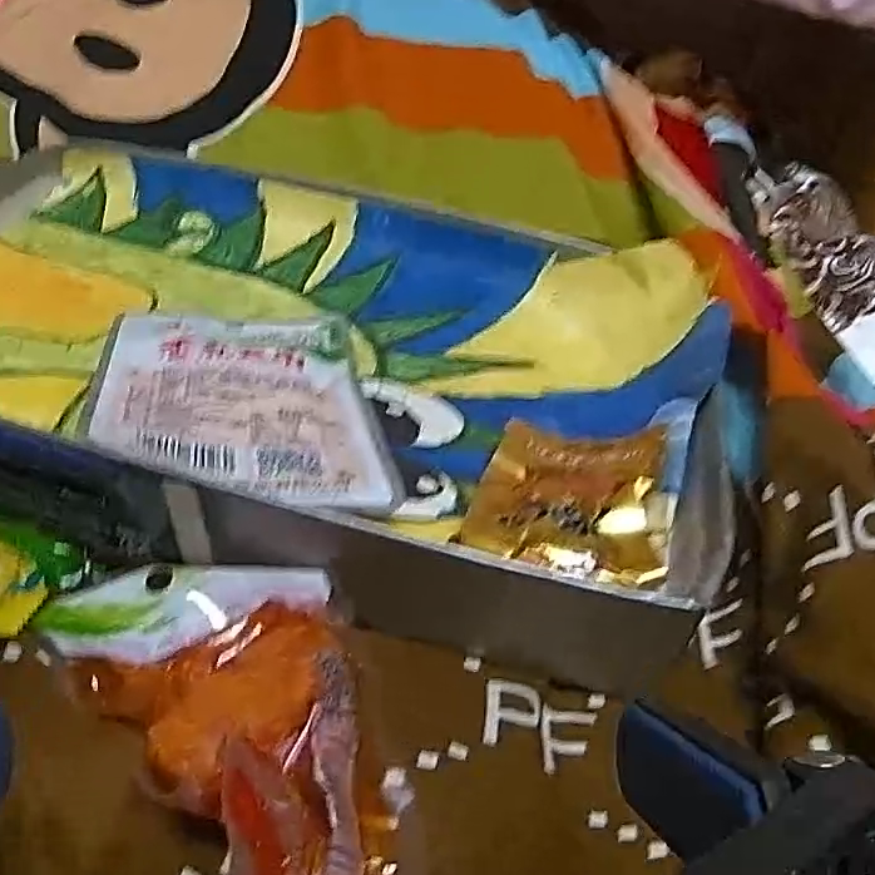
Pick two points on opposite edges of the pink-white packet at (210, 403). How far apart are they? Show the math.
True size ~ 9.8 cm
Edges: (87, 393), (380, 419)
Apparent size = sqrt((380 - 87)**2 + (419 - 393)**2) = 294 px
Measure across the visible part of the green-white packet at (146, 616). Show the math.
True size ~ 6.8 cm
Edges: (45, 649), (297, 568)
Apparent size = sqrt((297 - 45)**2 + (649 - 568)**2) = 265 px
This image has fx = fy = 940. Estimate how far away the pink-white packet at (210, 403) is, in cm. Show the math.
Depth = focal length * true size / apparent size = 940 * 9.8 / 294 = 31.3 cm
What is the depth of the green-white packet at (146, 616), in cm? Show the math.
Depth = focal length * true size / apparent size = 940 * 6.8 / 265 = 24.1 cm
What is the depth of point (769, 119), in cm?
70.7
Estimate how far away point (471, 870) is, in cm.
17.2
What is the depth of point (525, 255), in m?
0.424
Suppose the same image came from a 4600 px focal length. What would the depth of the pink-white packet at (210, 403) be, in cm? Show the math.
Depth = focal length * true size / apparent size = 4600 * 9.8 / 294 = 153.3 cm
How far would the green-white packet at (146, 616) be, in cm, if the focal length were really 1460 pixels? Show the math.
Depth = focal length * true size / apparent size = 1460 * 6.8 / 265 = 37.5 cm
